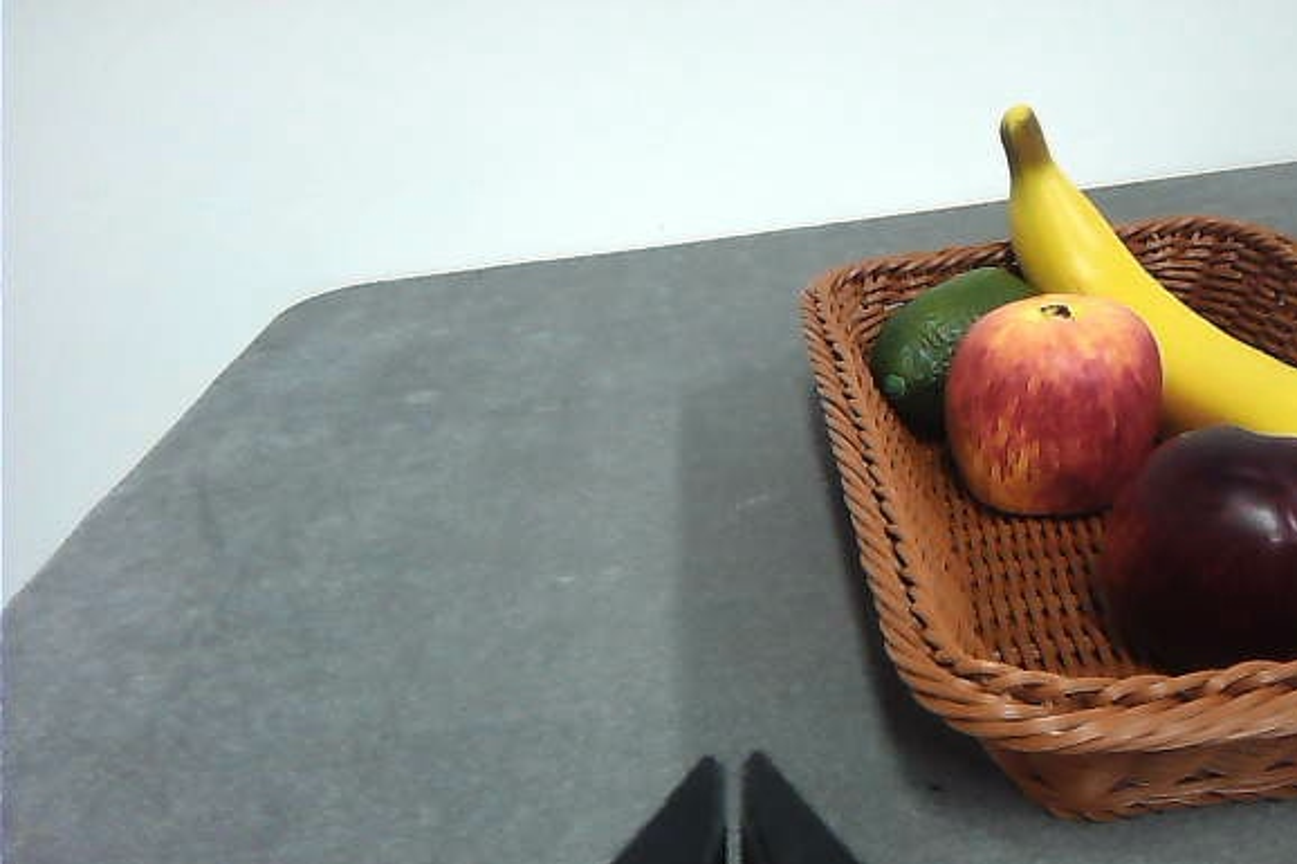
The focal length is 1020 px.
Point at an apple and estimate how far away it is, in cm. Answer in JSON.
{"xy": [1055, 380], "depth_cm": 31.4}
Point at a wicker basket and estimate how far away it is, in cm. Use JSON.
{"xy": [995, 638], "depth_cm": 30.1}
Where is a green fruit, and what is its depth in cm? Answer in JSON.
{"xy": [909, 360], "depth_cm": 38.0}
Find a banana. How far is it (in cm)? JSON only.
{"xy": [1219, 380], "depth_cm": 34.0}
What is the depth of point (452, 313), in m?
0.639
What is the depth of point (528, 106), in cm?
65.4
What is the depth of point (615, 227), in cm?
69.9
